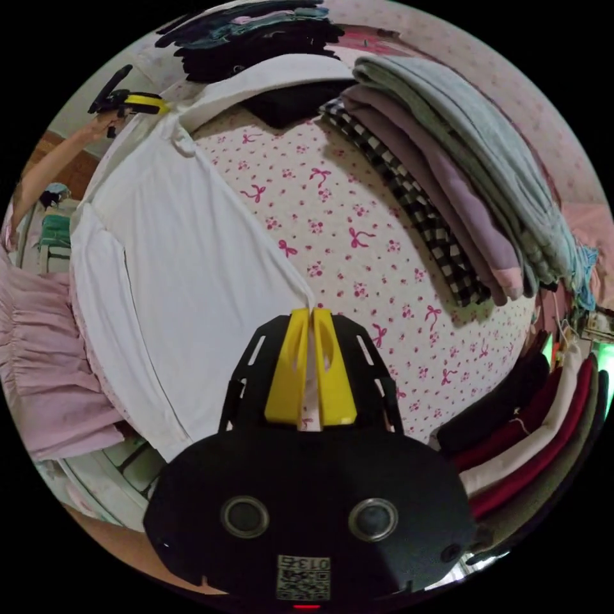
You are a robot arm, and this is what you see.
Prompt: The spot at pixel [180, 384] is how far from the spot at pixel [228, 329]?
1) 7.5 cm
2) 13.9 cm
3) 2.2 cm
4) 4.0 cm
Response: 2

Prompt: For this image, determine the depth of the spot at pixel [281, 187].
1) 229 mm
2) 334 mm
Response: 1

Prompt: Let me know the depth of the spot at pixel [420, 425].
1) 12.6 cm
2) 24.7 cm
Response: 2

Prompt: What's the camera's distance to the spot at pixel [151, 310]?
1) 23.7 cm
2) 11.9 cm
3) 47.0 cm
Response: 1

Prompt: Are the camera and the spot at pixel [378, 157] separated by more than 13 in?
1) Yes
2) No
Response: 2

